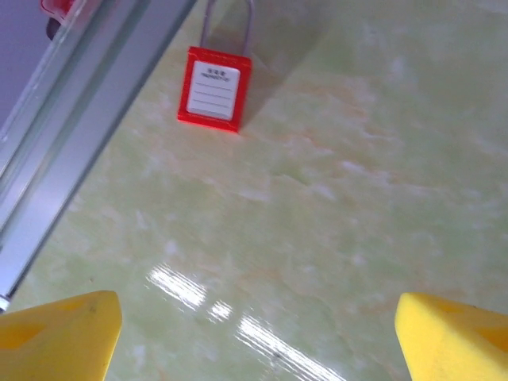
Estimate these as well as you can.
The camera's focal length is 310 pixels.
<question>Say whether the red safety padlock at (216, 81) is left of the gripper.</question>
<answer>yes</answer>
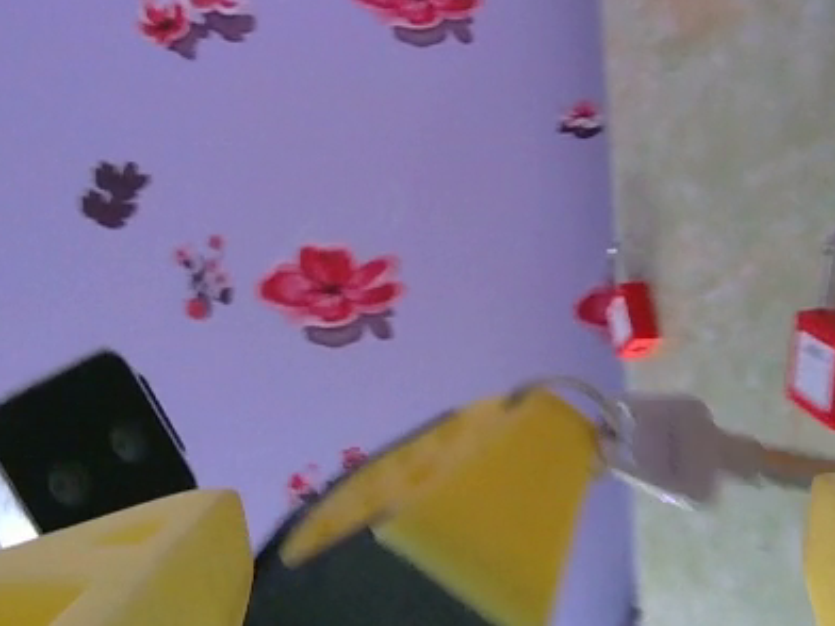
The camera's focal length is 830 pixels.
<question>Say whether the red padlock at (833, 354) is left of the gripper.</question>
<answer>no</answer>
